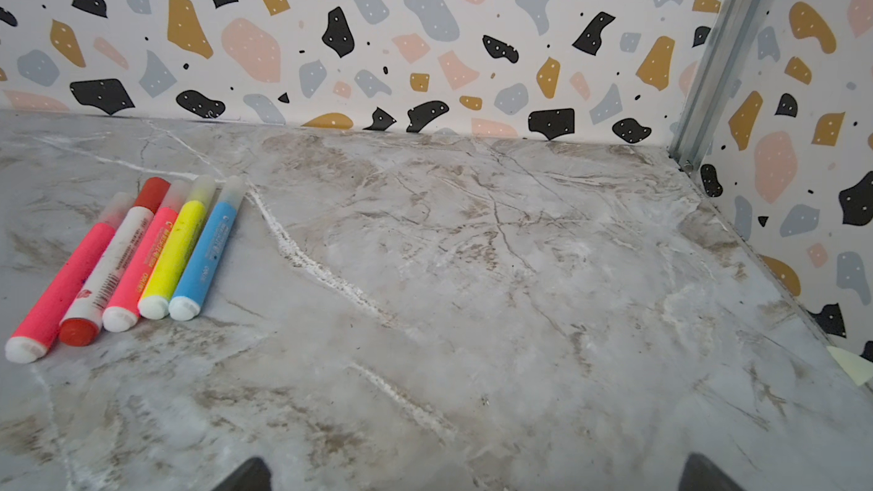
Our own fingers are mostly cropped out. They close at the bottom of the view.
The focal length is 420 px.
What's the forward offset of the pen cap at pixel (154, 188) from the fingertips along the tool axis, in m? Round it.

Approx. 0.24 m.

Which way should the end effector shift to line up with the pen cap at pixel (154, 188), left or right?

Left, judging by the image.

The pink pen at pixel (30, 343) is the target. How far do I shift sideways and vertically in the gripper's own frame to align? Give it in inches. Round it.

Move the gripper 9 in to the left and 2 in down.

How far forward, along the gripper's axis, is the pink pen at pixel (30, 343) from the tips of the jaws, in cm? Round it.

11 cm more.

